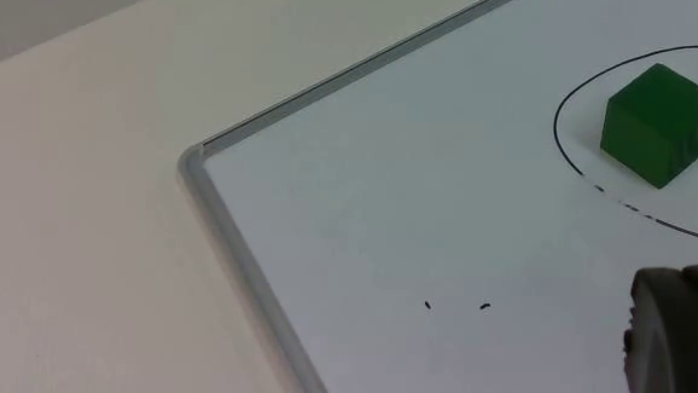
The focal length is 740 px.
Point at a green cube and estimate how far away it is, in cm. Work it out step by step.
Pixel: (661, 120)
Opposite edges: (628, 166), (689, 80)
Span in pixels = sqrt((689 - 628)^2 + (166 - 80)^2) = 105 px
Real span: about 6.6 cm
Distance = focal length * real span / span in pixels = 740 * 6.6 / 105 = 46.5 cm
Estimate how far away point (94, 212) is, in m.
0.53
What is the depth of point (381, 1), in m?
0.65
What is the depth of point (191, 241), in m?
0.50
